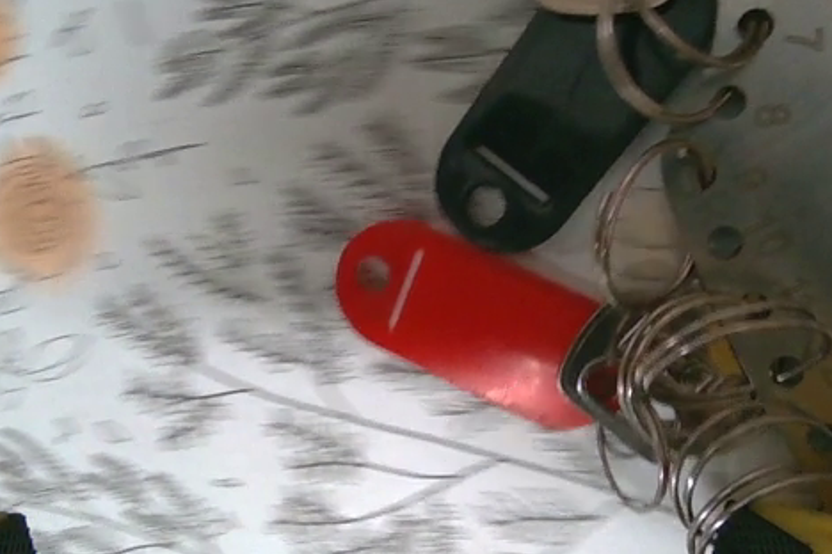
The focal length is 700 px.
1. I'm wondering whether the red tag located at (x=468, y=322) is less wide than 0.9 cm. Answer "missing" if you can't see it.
no
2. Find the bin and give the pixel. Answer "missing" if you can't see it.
missing
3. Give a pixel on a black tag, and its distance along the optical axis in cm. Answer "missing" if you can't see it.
(x=557, y=137), 9.8 cm
